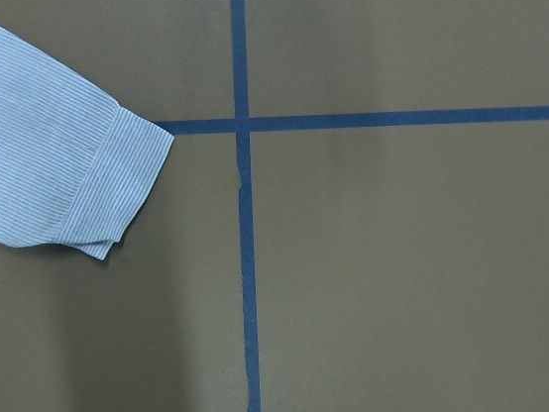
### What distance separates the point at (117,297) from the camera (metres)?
~0.323 metres

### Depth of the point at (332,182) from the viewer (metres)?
~0.330 metres

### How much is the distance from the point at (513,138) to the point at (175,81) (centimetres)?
~24.6 centimetres

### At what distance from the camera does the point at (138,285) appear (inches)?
~12.7 inches

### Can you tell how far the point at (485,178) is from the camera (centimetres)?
~33.7 centimetres

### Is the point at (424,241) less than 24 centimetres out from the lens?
No

